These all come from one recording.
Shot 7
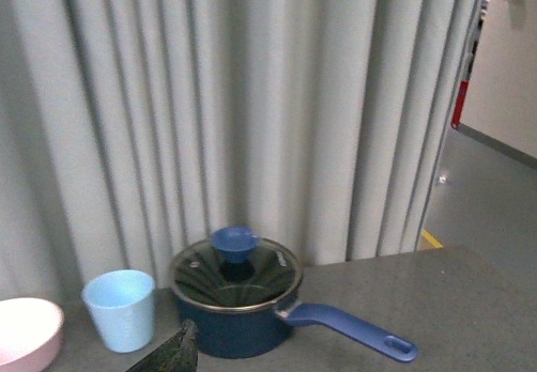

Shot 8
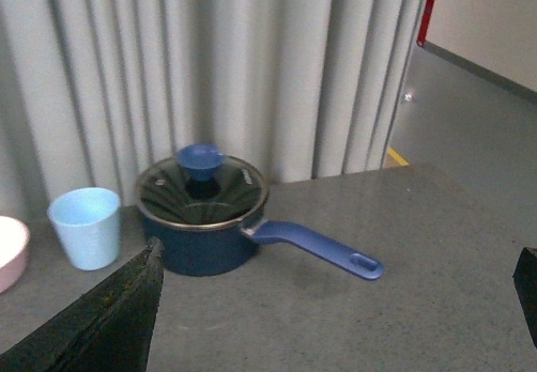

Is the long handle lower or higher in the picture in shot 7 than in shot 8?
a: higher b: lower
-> b
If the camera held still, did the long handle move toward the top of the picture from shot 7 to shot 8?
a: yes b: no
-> a
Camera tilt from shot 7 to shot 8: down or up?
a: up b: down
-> b
